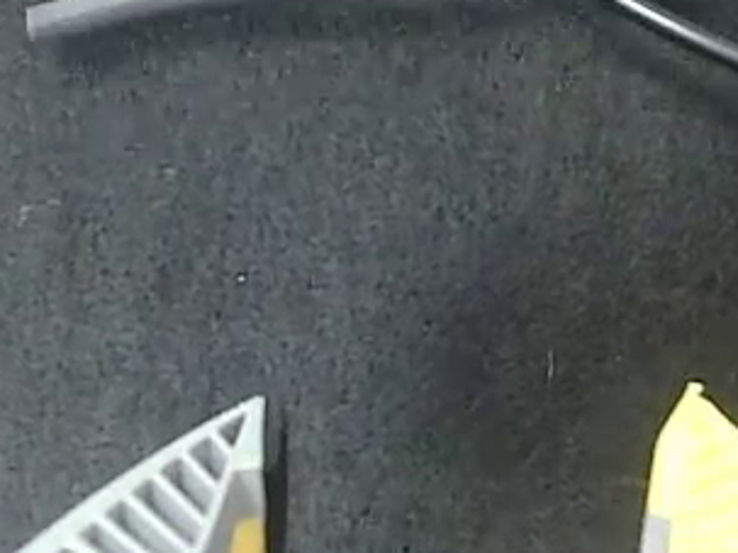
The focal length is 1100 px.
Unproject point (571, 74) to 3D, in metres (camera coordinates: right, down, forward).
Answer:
(0.029, -0.029, 0.161)

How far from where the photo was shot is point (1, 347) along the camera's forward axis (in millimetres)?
161

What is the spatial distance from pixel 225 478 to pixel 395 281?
0.187 ft

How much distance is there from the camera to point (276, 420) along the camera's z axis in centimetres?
16.2

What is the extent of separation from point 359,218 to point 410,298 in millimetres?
14

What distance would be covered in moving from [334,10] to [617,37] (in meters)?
0.041

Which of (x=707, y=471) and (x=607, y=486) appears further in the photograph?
(x=607, y=486)

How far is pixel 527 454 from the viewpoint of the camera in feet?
0.531

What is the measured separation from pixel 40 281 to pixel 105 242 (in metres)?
0.011

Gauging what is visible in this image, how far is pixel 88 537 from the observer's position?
0.337 feet

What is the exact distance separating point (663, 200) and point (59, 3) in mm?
92

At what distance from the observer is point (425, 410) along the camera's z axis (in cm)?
16.2

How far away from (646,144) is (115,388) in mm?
85

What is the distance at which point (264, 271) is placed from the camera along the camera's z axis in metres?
0.161

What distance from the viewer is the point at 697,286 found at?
0.530ft

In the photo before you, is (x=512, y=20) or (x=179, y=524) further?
(x=512, y=20)

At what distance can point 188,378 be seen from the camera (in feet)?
0.530

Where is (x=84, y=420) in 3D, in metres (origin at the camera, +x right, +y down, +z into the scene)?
(-0.042, 0.021, 0.162)

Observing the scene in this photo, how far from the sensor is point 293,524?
0.162 meters

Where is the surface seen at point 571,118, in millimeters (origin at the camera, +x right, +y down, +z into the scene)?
(29, -23, 161)
